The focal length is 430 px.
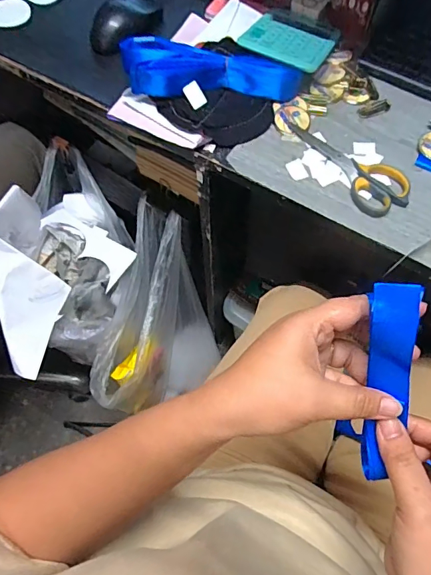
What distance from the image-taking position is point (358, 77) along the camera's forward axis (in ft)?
1.85

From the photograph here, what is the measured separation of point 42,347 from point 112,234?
20.5 centimetres

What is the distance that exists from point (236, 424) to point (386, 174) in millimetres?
360

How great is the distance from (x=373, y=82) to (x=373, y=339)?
444 mm

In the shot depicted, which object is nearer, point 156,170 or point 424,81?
point 424,81

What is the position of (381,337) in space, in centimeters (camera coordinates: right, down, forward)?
(10.1, 3.1, 25.0)

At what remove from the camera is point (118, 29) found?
23.65 inches

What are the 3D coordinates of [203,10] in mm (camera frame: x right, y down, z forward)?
(-14, -377, 632)

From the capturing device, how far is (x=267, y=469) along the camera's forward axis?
437 millimetres

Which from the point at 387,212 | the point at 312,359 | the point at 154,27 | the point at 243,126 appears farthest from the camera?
the point at 154,27

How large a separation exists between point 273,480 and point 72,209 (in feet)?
1.84

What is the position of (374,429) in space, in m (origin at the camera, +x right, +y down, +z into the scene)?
(0.105, 0.094, 0.267)

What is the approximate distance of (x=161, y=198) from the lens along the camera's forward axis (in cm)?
68.4

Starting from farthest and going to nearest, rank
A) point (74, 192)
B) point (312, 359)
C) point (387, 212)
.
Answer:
1. point (74, 192)
2. point (387, 212)
3. point (312, 359)

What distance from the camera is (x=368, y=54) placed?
57.9 cm

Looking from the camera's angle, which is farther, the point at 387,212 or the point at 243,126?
the point at 243,126

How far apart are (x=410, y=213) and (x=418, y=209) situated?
0.041ft

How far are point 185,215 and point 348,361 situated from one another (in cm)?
45.0

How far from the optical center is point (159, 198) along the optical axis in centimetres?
68.5

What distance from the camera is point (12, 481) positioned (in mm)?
302

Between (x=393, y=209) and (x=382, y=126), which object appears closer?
(x=393, y=209)

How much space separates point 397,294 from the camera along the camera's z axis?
0.24m

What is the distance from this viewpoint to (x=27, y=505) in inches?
11.30
